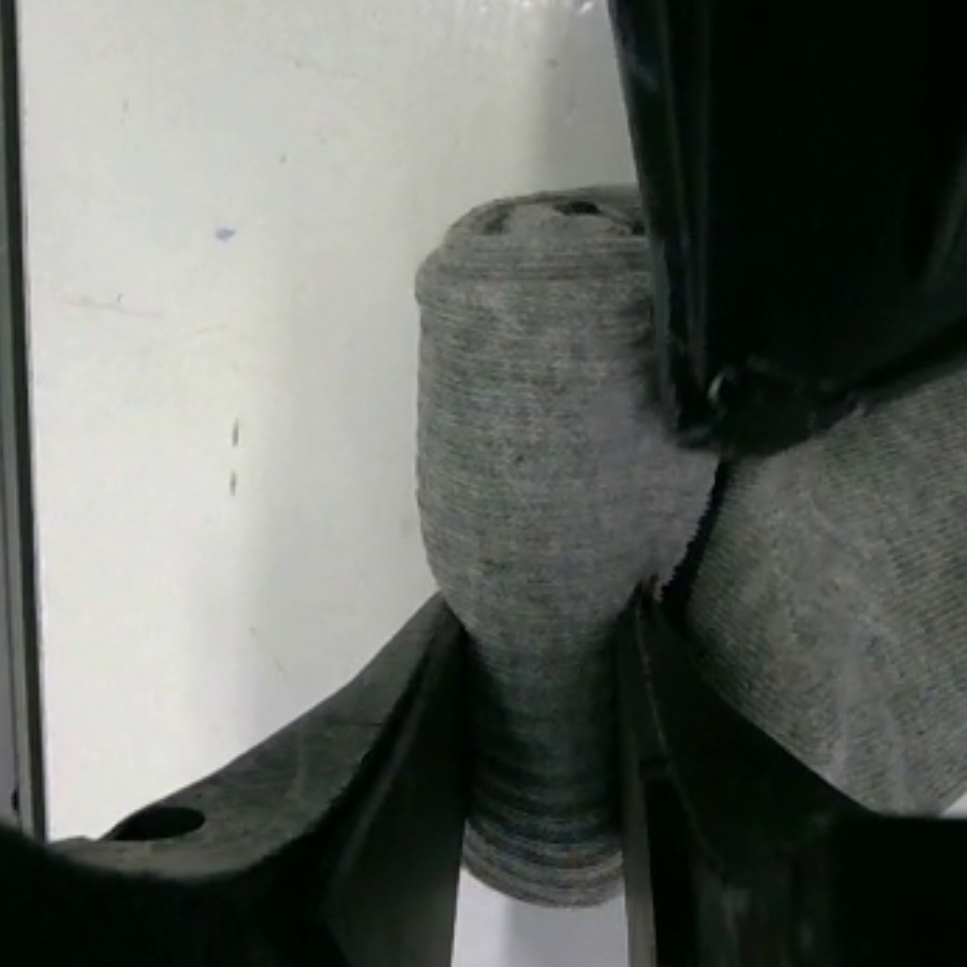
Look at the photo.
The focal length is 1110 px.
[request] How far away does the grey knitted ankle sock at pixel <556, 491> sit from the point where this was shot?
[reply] The grey knitted ankle sock at pixel <556, 491> sits 12.3 cm from the camera.
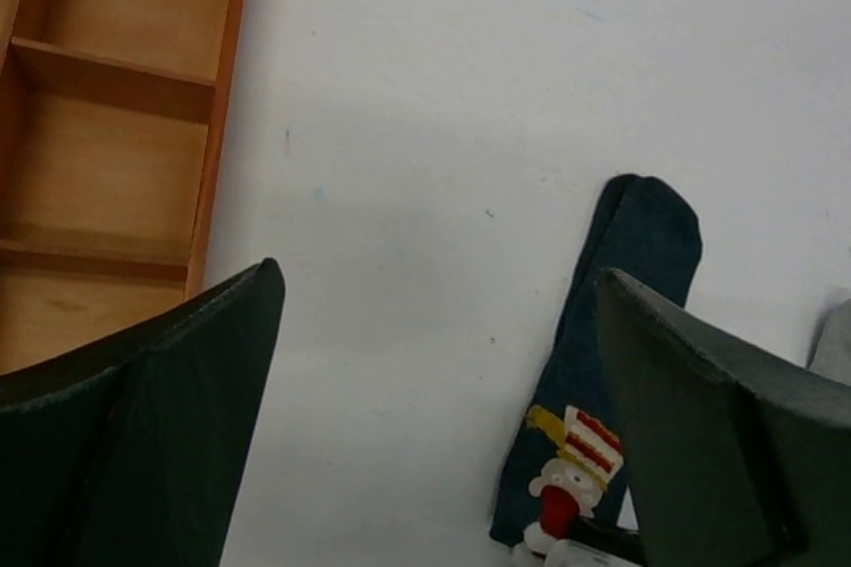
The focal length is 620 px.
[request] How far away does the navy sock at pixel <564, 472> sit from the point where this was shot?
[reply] The navy sock at pixel <564, 472> sits 35.2 cm from the camera.
